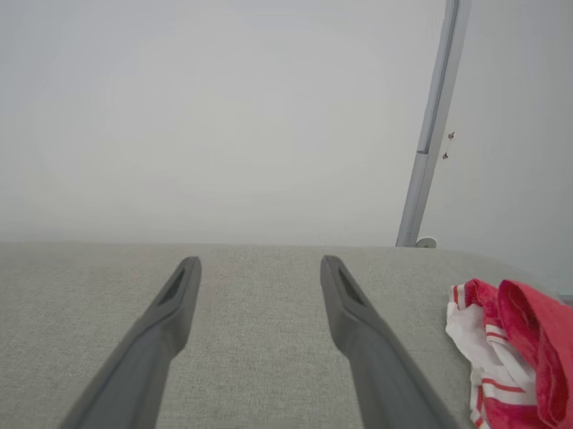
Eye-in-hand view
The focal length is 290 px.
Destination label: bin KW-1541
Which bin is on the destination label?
KW-1541
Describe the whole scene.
A grey textured surface fills the lower part of the view, with a plain pale wall behind it and a slanted grey metal post towards the right. Two dark grey gripper fingers extend in from the bottom. A bunched-up red and white cloth lies at the lower right.
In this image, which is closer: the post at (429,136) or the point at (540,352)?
That's the point at (540,352).
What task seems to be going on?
Possibly handling or folding cloth
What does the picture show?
Two grey gripper fingers reach over a plain grey surface, with a crumpled red and white striped cloth at the right edge.
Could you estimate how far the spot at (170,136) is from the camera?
Around 53.1 cm.
